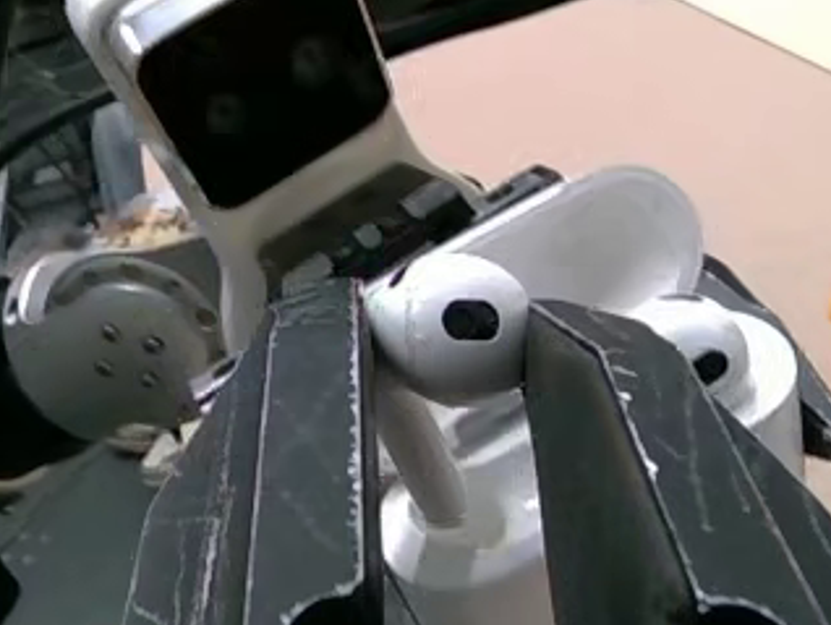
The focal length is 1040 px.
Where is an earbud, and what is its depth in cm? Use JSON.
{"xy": [450, 317], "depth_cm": 10.0}
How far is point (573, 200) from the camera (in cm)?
16.9
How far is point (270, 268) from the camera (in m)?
0.214
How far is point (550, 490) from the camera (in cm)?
8.7
